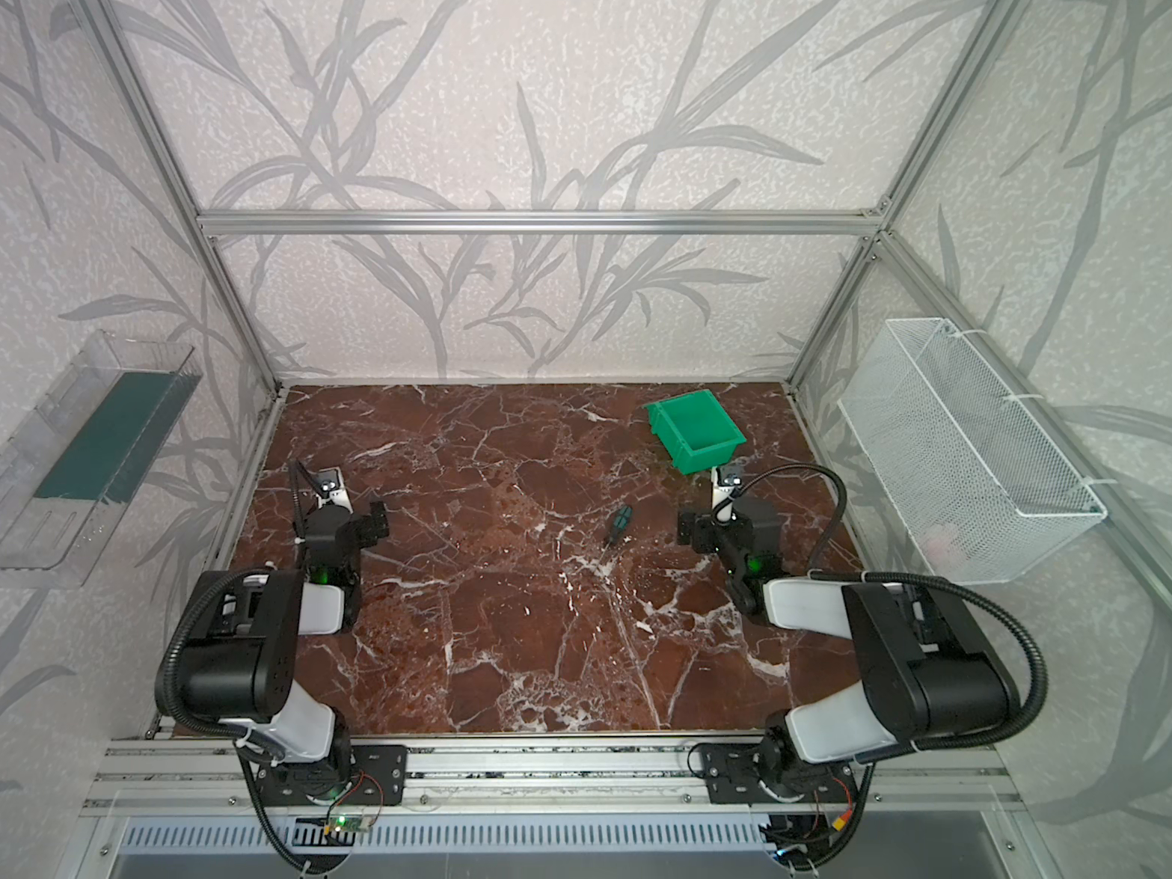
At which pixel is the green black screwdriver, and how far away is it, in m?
(624, 518), 0.997 m
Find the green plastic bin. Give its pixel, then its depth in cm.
(694, 430), 105.2 cm
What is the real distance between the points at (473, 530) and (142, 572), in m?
0.526
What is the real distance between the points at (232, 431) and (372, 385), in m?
0.301
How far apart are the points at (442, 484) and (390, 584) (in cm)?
21.7
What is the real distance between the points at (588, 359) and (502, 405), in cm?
22.4
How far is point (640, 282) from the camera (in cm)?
109.2
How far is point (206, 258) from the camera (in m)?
0.989
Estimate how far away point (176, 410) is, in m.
0.742
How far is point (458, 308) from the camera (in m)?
1.134
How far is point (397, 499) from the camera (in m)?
1.047
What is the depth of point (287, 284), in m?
1.076
